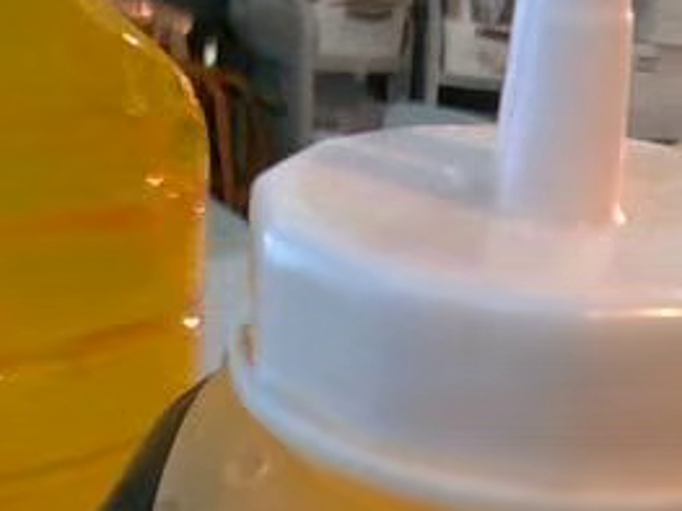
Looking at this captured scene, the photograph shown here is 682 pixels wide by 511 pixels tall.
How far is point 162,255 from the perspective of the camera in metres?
0.145

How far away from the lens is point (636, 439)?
0.054 metres

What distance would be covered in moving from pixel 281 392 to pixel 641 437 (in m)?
0.021

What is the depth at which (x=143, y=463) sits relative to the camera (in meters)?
0.071

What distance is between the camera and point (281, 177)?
67mm

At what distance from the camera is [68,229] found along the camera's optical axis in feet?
0.445

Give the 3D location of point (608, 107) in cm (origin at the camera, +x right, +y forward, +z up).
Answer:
(1.5, 6.0, 0.8)

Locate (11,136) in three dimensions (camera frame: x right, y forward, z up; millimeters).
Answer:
(-38, 131, 14)

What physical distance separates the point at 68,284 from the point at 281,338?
3.26 inches

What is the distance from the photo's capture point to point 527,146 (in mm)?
61

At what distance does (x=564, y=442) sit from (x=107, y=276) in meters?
0.096

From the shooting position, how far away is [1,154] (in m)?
0.131

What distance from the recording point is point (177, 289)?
0.148 m

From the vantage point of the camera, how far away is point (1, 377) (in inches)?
5.38

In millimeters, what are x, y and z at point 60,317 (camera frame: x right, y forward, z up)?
(-35, 138, -8)
